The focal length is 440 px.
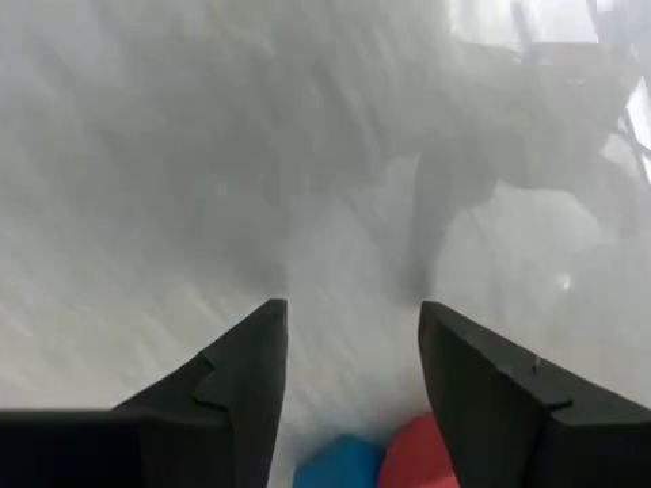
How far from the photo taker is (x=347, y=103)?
91mm

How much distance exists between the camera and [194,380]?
6.5 centimetres

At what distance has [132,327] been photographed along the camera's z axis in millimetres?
134

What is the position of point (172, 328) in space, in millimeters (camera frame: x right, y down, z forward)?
(-46, 26, 132)

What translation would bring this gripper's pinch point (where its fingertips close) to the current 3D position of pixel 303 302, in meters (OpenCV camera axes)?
(-0.013, -0.002, 0.013)

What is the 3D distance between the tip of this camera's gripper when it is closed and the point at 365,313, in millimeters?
14

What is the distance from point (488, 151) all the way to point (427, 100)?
0.69 inches

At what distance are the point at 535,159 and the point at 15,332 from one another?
16.0 cm

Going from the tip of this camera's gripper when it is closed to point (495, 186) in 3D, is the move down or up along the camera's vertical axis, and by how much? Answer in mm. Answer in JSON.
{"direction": "up", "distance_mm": 31}

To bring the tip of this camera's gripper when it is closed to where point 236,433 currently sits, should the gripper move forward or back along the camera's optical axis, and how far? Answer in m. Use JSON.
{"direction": "back", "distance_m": 0.048}

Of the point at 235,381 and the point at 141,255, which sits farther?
the point at 141,255

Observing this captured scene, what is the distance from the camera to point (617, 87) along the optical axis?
0.281 feet

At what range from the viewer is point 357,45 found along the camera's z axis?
0.277 ft

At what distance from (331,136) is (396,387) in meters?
0.084

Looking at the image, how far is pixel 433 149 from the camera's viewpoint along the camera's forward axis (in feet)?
0.312

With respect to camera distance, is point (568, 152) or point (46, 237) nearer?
point (568, 152)

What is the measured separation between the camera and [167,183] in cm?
10.4

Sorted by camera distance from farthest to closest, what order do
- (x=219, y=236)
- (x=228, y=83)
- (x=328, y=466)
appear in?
(x=328, y=466)
(x=219, y=236)
(x=228, y=83)

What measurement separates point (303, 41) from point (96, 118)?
0.049m

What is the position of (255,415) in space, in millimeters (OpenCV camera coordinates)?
(-11, 28, 72)

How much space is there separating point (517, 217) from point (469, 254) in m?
0.014

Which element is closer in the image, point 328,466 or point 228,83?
point 228,83

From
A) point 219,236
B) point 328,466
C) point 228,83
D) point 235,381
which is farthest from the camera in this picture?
point 328,466

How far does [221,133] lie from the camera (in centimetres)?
9.6

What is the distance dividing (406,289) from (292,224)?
1.38 inches

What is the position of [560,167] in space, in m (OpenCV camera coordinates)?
(0.050, -0.016, 0.096)

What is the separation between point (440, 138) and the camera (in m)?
0.094
